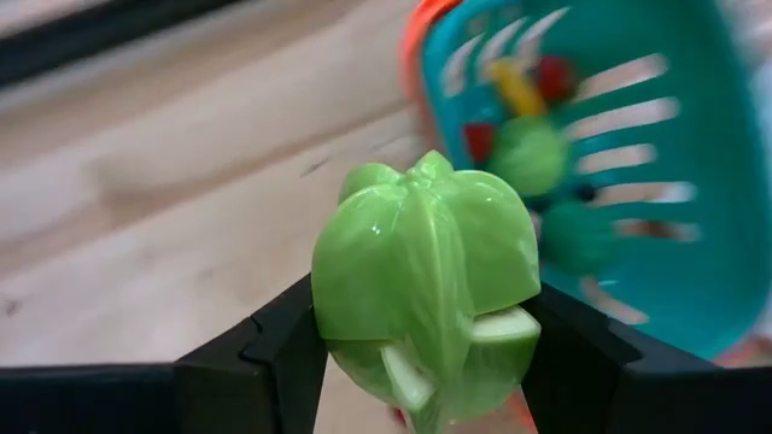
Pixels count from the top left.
Query: The red ball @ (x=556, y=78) is the goal: which vertical direction on screen gets the teal basket @ (x=692, y=279) there?
Result: Up
Query: Is the light green fruit @ (x=427, y=261) within 0.8 inches of the gripper fingertips along a straight line? (Y/N)
Result: N
Query: Left or right: which way does the light green fruit @ (x=427, y=261) travel to reach the teal basket @ (x=692, y=279) in this shot?
Result: Right
Query: If the robot picked up the red ball, which horizontal direction would it need to carry it to reach the teal basket @ (x=692, y=279)?
Result: Right
Query: Would carrying the light green fruit @ (x=427, y=261) to the teal basket @ (x=692, y=279) move it farther from the camera or closer to the camera?
Result: Farther
Query: In camera depth, does carrying the red ball to the light green fruit @ (x=427, y=261) take it farther from the lens or closer to the lens?
Result: Closer
